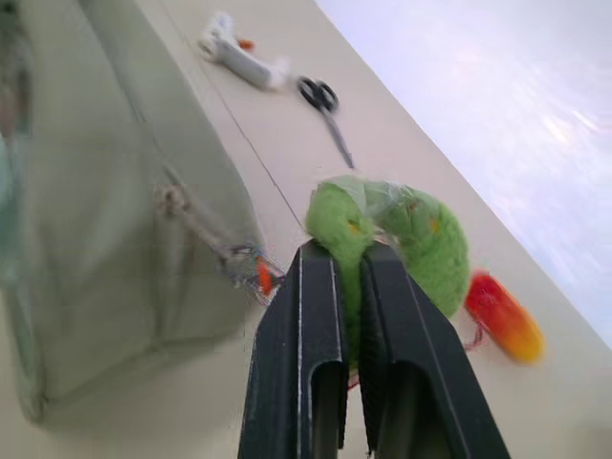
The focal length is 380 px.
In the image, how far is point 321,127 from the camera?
0.489m

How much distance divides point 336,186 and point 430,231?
3.5cm

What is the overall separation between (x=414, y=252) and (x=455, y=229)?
0.015 m

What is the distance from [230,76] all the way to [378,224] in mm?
407

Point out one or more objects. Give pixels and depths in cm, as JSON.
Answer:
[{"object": "keychain", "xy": [392, 230], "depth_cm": 10.9}]

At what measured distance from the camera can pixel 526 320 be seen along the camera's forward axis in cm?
39.4

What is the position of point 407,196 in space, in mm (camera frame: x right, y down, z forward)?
(32, -10, 112)

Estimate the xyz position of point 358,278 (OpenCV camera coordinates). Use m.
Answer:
(0.012, 0.010, 0.079)

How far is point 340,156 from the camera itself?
18.44 inches

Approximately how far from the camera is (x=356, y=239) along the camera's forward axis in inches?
3.28

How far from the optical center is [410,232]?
109mm

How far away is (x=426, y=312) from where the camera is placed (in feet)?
0.220

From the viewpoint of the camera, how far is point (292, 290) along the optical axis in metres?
0.071

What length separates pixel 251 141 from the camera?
1.338ft

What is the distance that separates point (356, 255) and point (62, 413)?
0.605 feet
